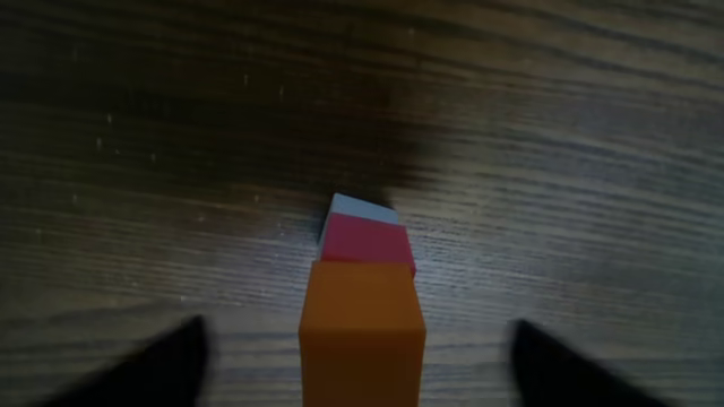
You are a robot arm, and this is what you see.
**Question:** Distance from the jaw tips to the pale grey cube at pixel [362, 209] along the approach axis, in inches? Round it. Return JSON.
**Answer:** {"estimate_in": 2}

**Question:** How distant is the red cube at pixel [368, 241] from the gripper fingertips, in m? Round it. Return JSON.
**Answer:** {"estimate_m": 0.03}

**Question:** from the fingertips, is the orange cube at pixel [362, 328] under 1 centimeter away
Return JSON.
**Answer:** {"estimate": false}

